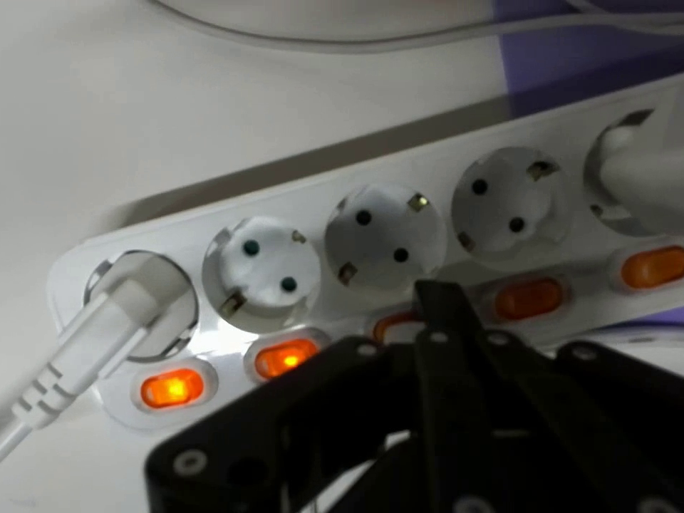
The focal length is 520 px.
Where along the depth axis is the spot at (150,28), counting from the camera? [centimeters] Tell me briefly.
The estimated depth of the spot at (150,28) from the camera is 19.9 cm.
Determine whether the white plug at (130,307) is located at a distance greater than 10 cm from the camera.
Yes
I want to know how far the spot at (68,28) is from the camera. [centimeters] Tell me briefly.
From where the picture was taken, the spot at (68,28) is about 20.0 cm away.
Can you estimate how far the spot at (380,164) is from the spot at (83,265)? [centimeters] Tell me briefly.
A string stretched from the spot at (83,265) to the spot at (380,164) would measure 10.3 cm.
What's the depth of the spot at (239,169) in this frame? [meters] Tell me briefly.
The distance between the lens and the spot at (239,169) is 0.206 m.
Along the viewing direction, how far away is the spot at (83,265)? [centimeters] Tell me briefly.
The z-distance from the camera to the spot at (83,265) is 17.4 cm.
